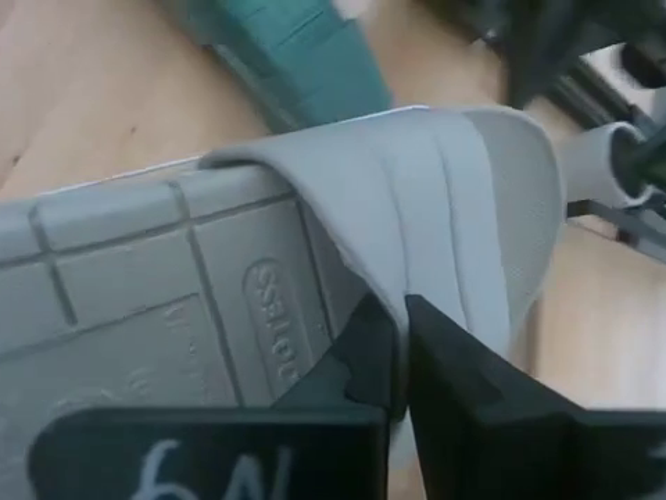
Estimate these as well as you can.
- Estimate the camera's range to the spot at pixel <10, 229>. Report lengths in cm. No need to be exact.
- 8 cm
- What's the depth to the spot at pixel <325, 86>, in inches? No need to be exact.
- 13 in
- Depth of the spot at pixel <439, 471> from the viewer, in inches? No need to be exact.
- 3 in
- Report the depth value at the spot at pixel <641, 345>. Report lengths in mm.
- 344 mm
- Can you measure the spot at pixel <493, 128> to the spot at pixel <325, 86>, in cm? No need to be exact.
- 21 cm
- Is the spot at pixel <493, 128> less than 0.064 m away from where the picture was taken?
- no
